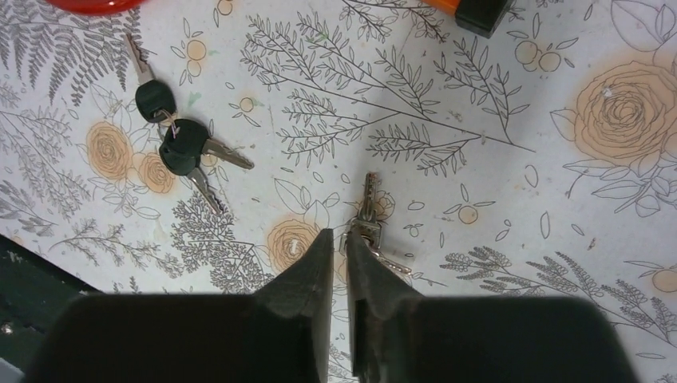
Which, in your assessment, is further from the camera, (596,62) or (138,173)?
(138,173)

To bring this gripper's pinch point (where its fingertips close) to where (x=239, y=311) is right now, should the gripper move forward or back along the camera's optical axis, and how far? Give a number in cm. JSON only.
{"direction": "back", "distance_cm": 11.2}

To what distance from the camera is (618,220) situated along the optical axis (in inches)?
6.00

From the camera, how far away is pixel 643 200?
0.485 feet

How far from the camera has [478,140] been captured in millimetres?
162

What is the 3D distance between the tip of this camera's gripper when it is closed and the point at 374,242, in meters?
0.042

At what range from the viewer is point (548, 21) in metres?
0.143

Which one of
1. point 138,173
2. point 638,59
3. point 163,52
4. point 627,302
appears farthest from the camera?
point 138,173

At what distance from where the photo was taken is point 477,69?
0.510 ft

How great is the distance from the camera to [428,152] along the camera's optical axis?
0.170m

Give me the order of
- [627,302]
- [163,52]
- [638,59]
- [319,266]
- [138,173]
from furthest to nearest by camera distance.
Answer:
1. [138,173]
2. [163,52]
3. [627,302]
4. [638,59]
5. [319,266]

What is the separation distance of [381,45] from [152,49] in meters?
0.137

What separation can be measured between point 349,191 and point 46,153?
0.754 feet

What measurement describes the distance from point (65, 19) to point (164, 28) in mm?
76

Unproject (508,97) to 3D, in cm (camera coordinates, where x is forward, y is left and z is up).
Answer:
(15.4, -7.5, 4.4)

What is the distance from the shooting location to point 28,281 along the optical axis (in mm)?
289

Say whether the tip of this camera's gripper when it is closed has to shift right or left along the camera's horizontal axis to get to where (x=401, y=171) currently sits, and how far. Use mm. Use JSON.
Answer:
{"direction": "right", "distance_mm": 31}

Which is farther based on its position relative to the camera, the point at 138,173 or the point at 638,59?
the point at 138,173

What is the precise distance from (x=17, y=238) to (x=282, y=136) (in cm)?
26.1

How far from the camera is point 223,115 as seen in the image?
19.9cm

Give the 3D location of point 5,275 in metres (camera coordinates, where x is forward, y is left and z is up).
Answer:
(0.296, 0.291, -0.069)

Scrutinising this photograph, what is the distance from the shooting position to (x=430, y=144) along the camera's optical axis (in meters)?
0.169

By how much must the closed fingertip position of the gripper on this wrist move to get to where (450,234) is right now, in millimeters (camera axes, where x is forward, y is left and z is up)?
(27, -56, -1)

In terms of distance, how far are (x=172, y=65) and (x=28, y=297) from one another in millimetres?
253

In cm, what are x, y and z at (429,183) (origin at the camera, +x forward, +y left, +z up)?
(17.3, -4.4, 0.6)

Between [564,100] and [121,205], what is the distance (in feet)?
0.887
